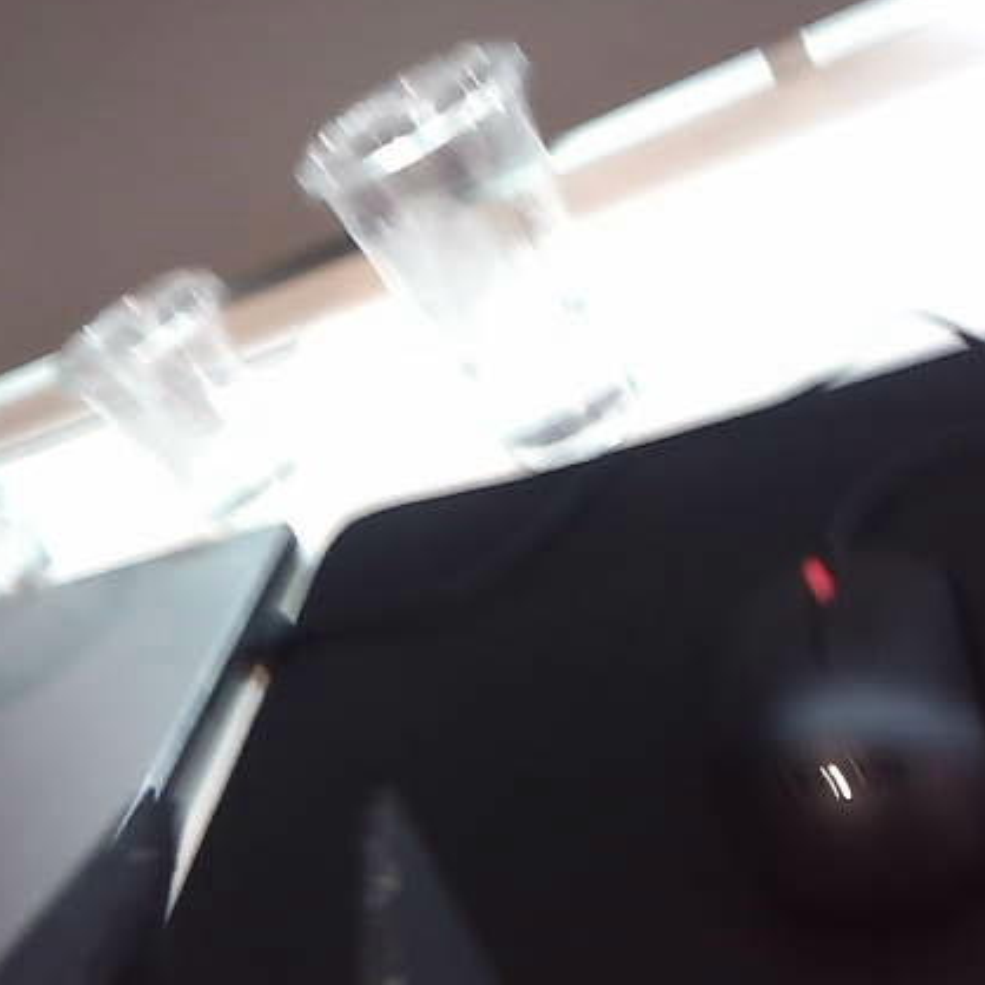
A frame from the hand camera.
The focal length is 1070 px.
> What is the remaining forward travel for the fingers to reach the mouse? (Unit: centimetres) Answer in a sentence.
That'd be 8.8 cm.
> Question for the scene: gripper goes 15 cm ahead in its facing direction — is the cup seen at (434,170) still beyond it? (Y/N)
Y
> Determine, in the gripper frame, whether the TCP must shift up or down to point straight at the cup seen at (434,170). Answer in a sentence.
Go down.
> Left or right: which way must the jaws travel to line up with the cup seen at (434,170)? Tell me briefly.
The cup seen at (434,170)? right.
